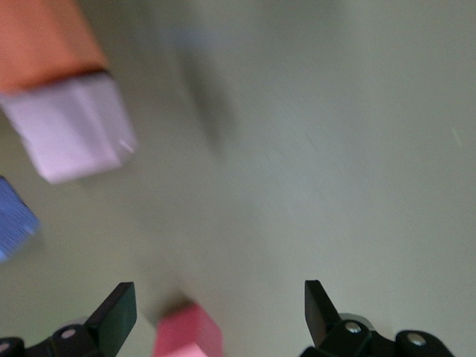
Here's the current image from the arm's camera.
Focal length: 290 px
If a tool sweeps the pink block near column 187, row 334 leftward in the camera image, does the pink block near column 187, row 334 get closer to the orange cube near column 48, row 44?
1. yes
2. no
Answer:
1.
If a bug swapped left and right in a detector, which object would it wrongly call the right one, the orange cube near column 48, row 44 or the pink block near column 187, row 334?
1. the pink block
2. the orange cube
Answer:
2.
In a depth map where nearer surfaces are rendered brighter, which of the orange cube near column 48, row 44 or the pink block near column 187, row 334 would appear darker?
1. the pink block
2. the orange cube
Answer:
1.
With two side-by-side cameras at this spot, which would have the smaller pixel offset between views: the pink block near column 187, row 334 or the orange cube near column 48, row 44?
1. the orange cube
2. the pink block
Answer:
2.
